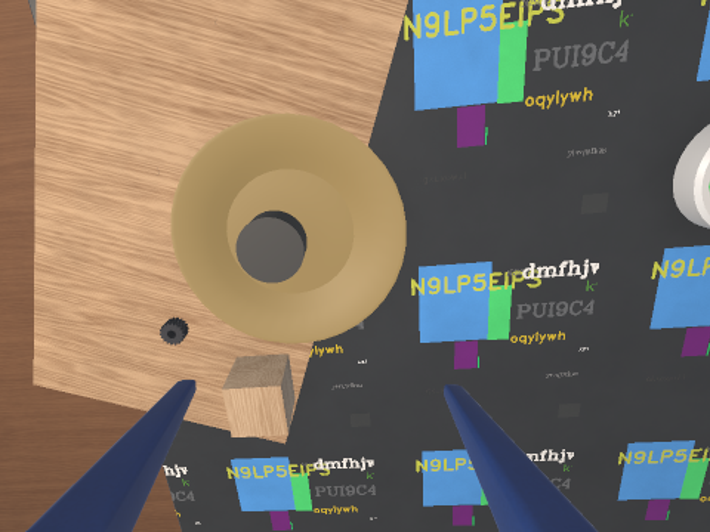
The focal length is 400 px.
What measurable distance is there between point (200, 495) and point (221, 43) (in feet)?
1.45

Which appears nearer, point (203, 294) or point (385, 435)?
point (203, 294)

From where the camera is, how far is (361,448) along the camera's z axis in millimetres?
405

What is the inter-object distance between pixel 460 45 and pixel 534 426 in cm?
34.7

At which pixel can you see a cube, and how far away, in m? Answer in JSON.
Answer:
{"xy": [259, 396], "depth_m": 0.321}

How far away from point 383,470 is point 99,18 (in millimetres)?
468

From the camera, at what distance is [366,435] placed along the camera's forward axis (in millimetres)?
400

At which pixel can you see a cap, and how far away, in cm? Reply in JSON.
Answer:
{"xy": [271, 247], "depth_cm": 29.8}

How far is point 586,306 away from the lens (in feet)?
1.18

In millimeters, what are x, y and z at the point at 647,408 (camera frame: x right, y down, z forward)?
(272, 135, 397)

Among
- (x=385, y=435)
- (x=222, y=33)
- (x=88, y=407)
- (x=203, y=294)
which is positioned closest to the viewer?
(x=222, y=33)

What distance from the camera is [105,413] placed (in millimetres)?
1136

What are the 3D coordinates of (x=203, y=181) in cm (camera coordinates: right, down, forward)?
(-11.7, -6.5, 29.6)

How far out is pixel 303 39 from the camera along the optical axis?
28.2 cm

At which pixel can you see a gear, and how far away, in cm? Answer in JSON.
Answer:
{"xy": [173, 331], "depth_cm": 35.2}

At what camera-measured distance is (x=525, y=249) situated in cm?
34.1

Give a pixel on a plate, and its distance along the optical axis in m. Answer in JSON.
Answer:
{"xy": [308, 189], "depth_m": 0.312}

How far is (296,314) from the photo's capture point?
33.9cm

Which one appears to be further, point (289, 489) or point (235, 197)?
point (289, 489)

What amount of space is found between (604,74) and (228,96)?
273 millimetres

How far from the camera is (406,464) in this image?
0.41m
